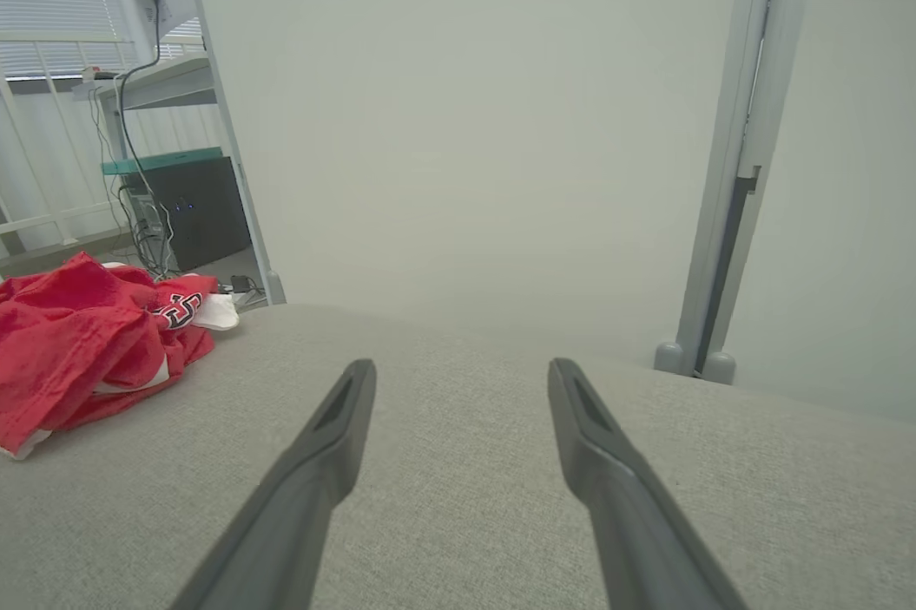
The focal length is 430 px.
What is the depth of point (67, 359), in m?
0.328
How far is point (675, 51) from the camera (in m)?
0.523
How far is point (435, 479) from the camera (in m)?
0.272
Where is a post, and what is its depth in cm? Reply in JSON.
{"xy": [723, 203], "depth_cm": 56.7}
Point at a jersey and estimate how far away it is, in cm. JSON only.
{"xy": [71, 349], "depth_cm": 32.8}
